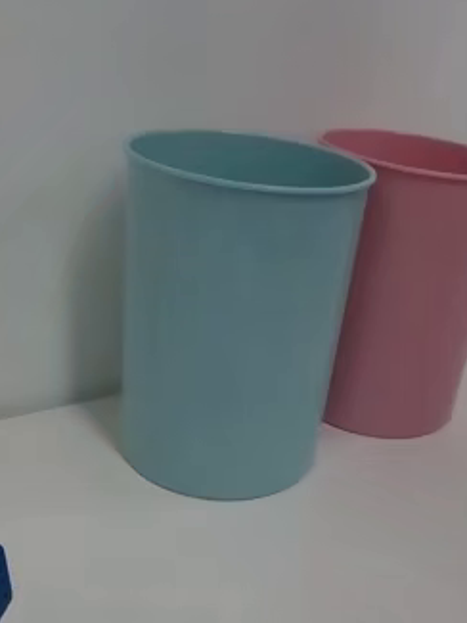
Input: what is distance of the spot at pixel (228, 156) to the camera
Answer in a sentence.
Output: The spot at pixel (228, 156) is at a depth of 57.0 cm.
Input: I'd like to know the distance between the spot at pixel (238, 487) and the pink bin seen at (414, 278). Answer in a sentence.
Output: As the crow flies, the spot at pixel (238, 487) to the pink bin seen at (414, 278) is 19.8 cm.
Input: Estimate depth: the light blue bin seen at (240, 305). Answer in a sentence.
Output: Relative to the camera, the light blue bin seen at (240, 305) sits at a depth of 44.8 cm.
